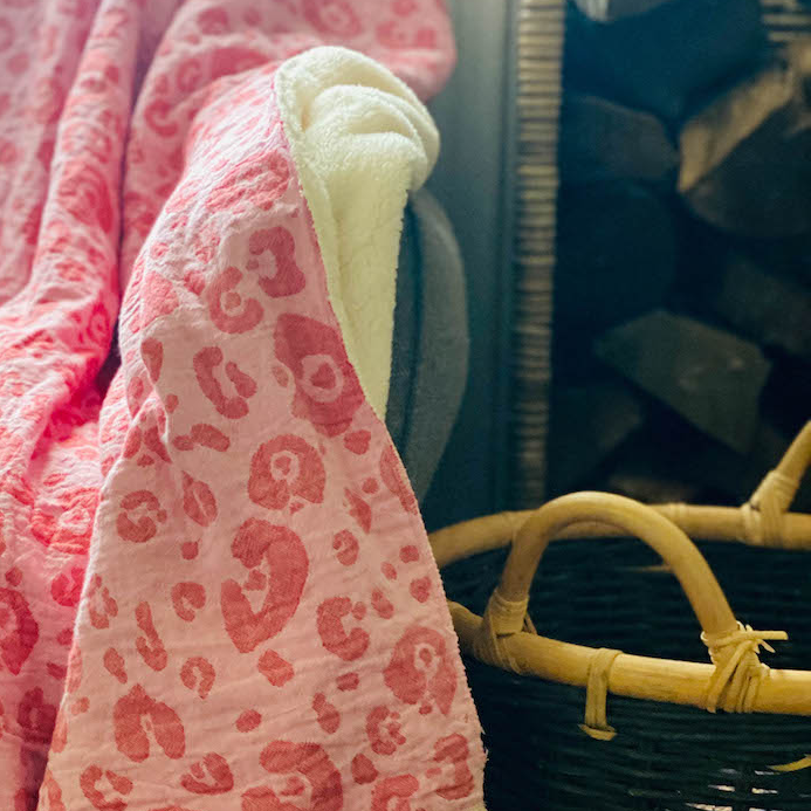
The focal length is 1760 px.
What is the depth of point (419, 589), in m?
1.087
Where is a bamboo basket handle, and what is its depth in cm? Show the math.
Pixel: (675, 557)
Endpoints: (508, 552), (771, 648)
Apparent size = sqrt((771 - 508)**2 + (648 - 552)**2) = 280 px
Physical size ~ 18.3 cm
Depth = focal length * physical size / apparent size = 1760 * 18.3 / 280 = 115.0 cm
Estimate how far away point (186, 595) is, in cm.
109.5
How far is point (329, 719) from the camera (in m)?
1.065
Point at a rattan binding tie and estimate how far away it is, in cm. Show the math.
Pixel: (599, 695)
Endpoints: (599, 741), (604, 648)
Apparent size = sqrt((604 - 599)**2 + (741 - 648)**2) = 93 px
Physical size ~ 5.9 cm
Depth = focal length * physical size / apparent size = 1760 * 5.9 / 93 = 111.7 cm
